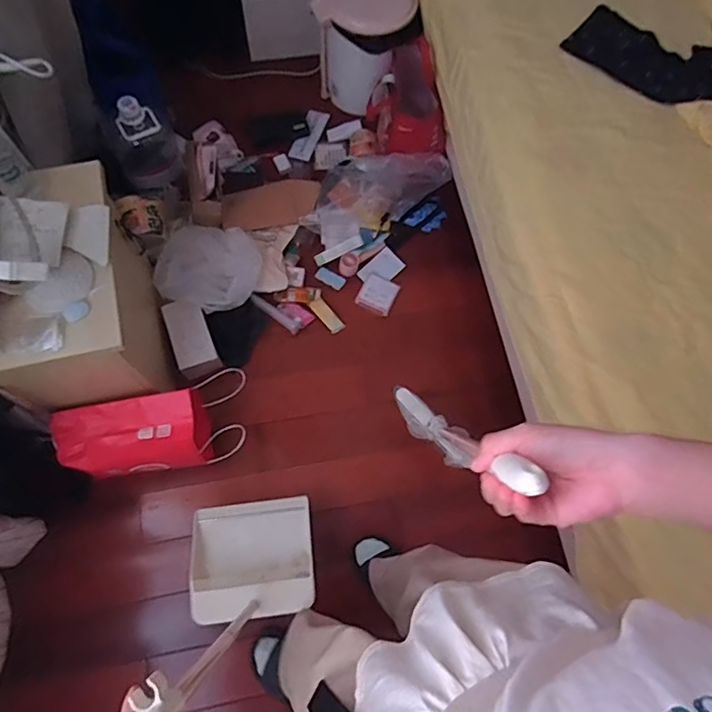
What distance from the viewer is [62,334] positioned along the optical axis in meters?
0.948

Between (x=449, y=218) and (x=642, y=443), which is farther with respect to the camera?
(x=449, y=218)

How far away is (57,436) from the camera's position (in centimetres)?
114.3

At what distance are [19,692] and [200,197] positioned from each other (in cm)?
122.3

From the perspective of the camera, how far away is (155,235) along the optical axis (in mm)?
1430

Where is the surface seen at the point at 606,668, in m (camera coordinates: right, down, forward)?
(0.122, 0.153, 0.264)

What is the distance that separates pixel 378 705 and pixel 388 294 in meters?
1.174

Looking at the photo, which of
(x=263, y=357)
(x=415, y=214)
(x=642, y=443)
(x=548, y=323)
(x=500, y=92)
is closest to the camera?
(x=642, y=443)

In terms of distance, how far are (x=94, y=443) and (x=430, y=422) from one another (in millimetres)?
716

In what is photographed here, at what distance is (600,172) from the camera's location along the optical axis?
1.215m

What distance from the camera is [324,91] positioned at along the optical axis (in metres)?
1.765

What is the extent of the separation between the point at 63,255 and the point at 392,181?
3.128 ft

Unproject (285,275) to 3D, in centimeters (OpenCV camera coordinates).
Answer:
(-19.4, -22.2, 149.4)

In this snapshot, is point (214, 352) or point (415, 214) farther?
point (415, 214)

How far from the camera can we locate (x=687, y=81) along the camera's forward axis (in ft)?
4.159

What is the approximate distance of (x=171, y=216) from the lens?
155.4 cm

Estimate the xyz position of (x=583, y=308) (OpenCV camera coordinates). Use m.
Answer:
(0.447, -0.093, 1.063)

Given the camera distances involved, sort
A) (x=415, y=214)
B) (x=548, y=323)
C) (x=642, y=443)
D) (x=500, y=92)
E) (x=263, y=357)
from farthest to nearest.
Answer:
(x=415, y=214) > (x=263, y=357) > (x=500, y=92) > (x=548, y=323) > (x=642, y=443)

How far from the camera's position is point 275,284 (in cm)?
147.6

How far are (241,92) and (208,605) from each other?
5.159ft

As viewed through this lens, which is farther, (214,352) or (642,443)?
(214,352)

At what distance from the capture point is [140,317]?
50.86 inches

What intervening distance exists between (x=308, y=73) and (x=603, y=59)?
897mm
